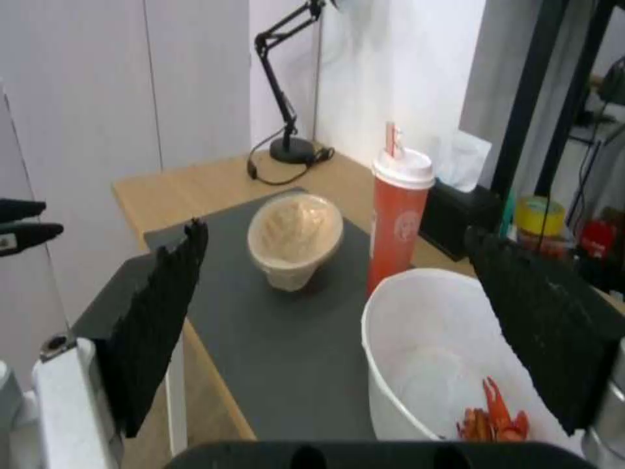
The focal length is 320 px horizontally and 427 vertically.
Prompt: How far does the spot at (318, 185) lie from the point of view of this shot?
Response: Depth: 87.7 cm.

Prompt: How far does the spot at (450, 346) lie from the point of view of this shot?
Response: Depth: 45.4 cm.

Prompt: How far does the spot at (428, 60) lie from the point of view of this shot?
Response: Depth: 82.2 cm.

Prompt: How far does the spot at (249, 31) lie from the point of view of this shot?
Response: Depth: 131.1 cm.

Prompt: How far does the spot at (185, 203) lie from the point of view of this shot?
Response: Depth: 72.6 cm.

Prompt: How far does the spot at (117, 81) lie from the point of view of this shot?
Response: Depth: 108.2 cm.

